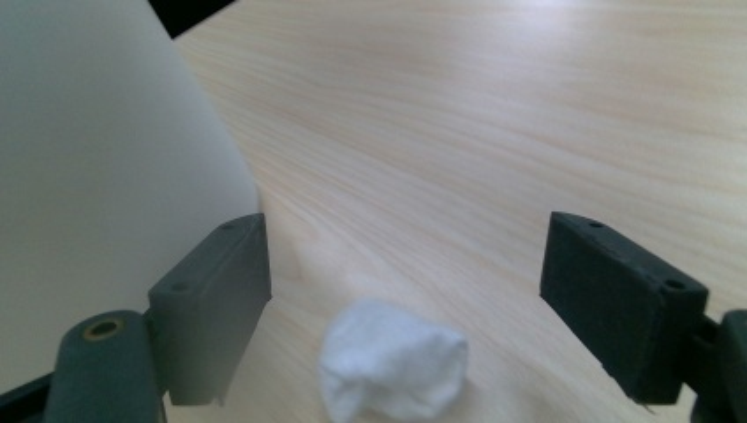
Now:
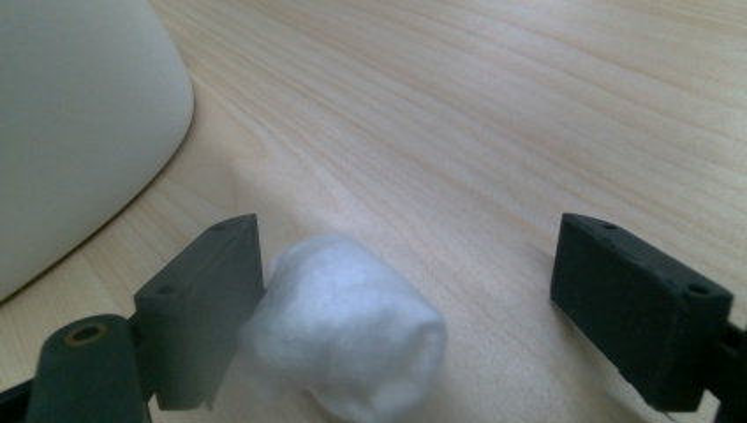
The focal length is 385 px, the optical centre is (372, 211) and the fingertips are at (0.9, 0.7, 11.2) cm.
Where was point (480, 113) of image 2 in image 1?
[475, 195]
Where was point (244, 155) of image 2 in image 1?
[301, 239]
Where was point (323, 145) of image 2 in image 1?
[360, 226]
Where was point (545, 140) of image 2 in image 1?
[524, 212]
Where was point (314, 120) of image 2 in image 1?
[351, 208]
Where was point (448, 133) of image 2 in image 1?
[452, 211]
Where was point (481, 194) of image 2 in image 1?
[481, 255]
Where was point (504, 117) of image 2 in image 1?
[494, 196]
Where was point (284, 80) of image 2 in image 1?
[324, 178]
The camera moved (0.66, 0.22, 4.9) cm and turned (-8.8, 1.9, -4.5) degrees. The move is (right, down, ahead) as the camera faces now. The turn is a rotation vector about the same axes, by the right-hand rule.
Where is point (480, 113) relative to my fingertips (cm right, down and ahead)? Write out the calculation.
Match in image 1: (475, 195)
Lens distortion: small
Corrected for the turn = (475, 195) rotated by (8.8, -1.9, 4.5) degrees = (466, 143)
Shift in y = 143 - 113 = 30 px
Pixels from centre = 143 - 211 = -68 px
Depth = (focal length * move down - pixels from centre * move ahead) / shift = (385 * 0.22 - (-68) * 4.9) / 30 = (84.7 - (-333.2)) / 30 = 417.9 / 30 = 13.9 cm
Right of the camera = (x - centre x) * depth / focal length = (480 - 372) * 13.9 / 385 = 3.9 cm
Down from the camera = (y - centre y) * depth / focal length = (113 - 211) * 13.9 / 385 = -3.5 cm
From the fingertips = (right, down, depth) - fingertips = (3.9, -3.5, 13.9) - (0.9, 0.7, 11.2) = (3.0, -4.2, 2.7) cm
Is that point where the fingertips would close? no
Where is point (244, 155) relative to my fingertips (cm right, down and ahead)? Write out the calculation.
Match in image 1: (301, 239)
Lens distortion: small
Corrected for the turn = (301, 239) rotated by (8.8, -1.9, 4.5) degrees = (288, 174)
Shift in x = 288 - 244 = 44 px
Pixels from centre = 288 - 372 = -84 px
Depth = (focal length * move right - pixels from centre * move ahead) / shift = (385 * 0.66 - (-84) * 4.9) / 44 = (254.1 - (-411.6)) / 44 = 665.7 / 44 = 15.1 cm
Right of the camera = (x - centre x) * depth / focal length = (244 - 372) * 15.1 / 385 = -5.0 cm
Down from the camera = (y - centre y) * depth / focal length = (155 - 211) * 15.1 / 385 = -2.2 cm
From the fingertips = (right, down, depth) - fingertips = (-5.0, -2.2, 15.1) - (0.9, 0.7, 11.2) = (-5.9, -2.9, 3.9) cm
Is that point where the fingertips would close? no
